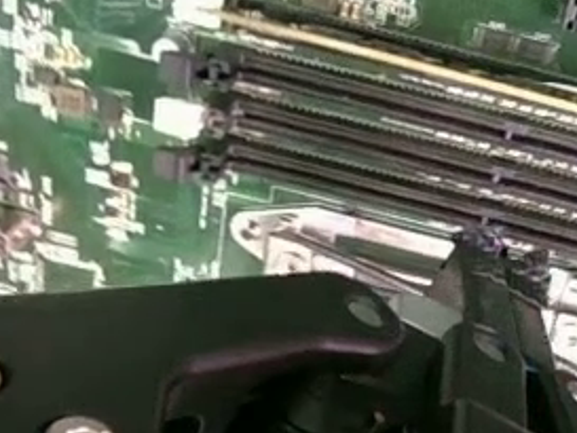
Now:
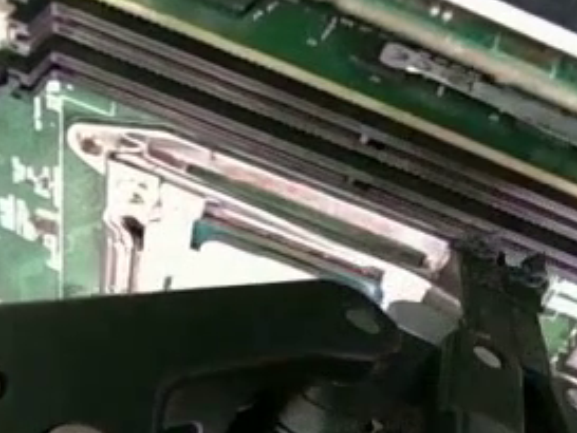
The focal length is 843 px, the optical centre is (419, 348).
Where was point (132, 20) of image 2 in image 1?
[297, 109]
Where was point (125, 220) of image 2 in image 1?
hidden
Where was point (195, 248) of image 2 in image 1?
hidden
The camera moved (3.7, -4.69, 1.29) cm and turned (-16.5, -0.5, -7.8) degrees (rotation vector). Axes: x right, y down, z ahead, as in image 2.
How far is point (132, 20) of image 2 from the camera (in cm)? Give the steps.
In image 1: (297, 109)
Lens distortion: small
With the camera's turn undone = (297, 109) rotated by (16.5, 0.5, 7.8) degrees = (344, -201)
Disparity in y = -201 - 20 = -221 px
Pixels from centre = -201 - 348 = -549 px
Depth = (focal length * move down - pixels from centre * move ahead) / disparity = (843 * (-4.69) - (-549) * 1.29) / (-221) = (-3953.67 - (-708.21)) / (-221) = -3245.46 / (-221) = 14.7 cm
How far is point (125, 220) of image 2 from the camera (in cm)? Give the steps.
In image 1: hidden, so can't triangulate
Depth by eye ~ 18.2 cm
